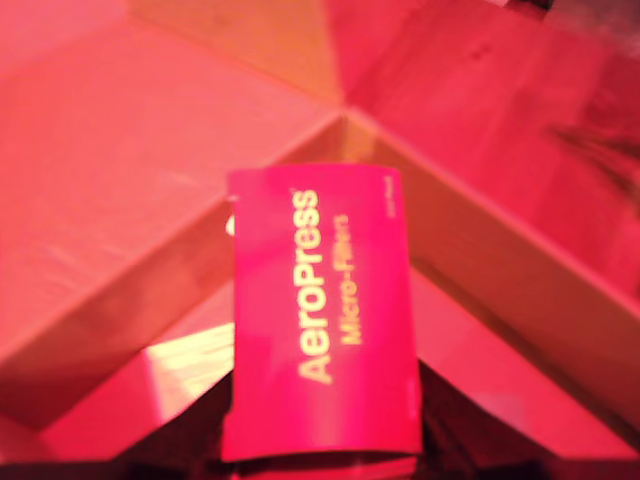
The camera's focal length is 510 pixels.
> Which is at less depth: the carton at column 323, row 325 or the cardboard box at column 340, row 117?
The carton, I think.
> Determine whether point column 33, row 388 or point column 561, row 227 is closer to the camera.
The nearer one is point column 33, row 388.
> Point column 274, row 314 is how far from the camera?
Looks like 0.091m.
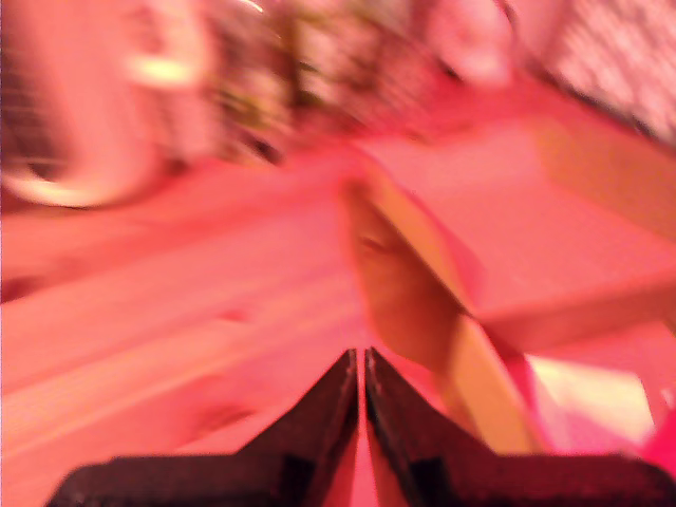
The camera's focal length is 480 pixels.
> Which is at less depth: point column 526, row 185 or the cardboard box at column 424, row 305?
The cardboard box at column 424, row 305, I think.
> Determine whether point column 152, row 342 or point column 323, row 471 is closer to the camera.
The nearer one is point column 323, row 471.
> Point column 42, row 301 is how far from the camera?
Looks like 0.386m.
